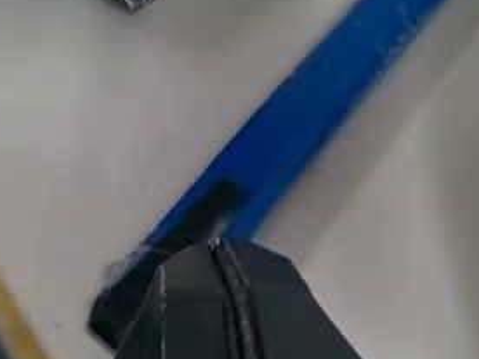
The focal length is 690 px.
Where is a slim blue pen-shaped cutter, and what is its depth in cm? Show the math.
Location: (235, 193)
Edges: (289, 76), (342, 122)
Span in the image = sqrt((342 - 289)^2 + (122 - 76)^2) = 70 px
Physical span: about 1.4 cm
Depth = focal length * physical span / span in the image = 690 * 1.4 / 70 = 13.8 cm
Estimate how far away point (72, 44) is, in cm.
17.2
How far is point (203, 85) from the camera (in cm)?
15.9
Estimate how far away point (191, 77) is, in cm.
16.1
